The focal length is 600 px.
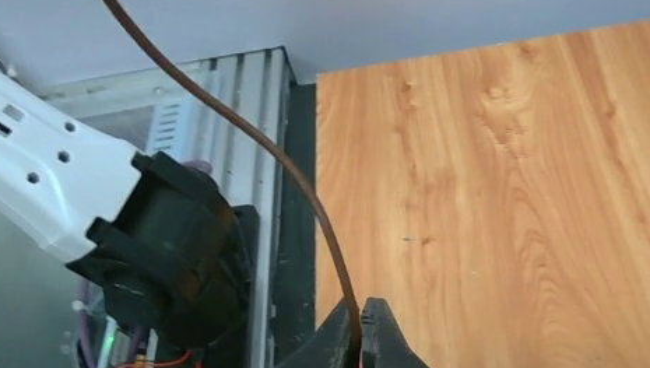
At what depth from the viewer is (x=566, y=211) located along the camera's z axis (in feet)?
1.458

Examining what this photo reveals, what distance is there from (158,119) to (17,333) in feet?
0.779

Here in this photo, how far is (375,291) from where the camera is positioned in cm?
44.2

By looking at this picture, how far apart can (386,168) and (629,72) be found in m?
0.235

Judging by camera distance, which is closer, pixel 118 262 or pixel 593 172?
pixel 118 262

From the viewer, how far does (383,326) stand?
0.117 m

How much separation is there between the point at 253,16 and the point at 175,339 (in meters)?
0.351

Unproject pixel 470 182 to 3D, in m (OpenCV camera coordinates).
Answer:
(0.120, -0.001, 0.485)

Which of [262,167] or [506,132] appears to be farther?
[262,167]

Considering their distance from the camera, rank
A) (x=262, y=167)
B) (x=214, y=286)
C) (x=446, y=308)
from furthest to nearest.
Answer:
(x=262, y=167), (x=446, y=308), (x=214, y=286)

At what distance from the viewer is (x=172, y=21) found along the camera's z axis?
2.085ft

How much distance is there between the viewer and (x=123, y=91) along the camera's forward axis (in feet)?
2.182

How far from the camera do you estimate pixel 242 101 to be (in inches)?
24.17

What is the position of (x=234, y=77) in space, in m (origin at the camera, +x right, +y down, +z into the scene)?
(-0.091, -0.107, 0.640)

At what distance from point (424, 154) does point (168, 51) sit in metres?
0.310

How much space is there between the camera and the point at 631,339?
14.60 inches

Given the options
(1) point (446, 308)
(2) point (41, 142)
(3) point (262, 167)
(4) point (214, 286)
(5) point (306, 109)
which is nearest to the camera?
(2) point (41, 142)

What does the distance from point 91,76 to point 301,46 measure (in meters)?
0.230

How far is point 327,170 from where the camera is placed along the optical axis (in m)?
0.530

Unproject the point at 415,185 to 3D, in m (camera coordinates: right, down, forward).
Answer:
(0.076, 0.002, 0.495)

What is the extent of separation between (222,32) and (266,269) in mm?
280

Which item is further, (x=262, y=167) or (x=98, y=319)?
(x=262, y=167)

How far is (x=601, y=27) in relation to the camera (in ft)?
1.845
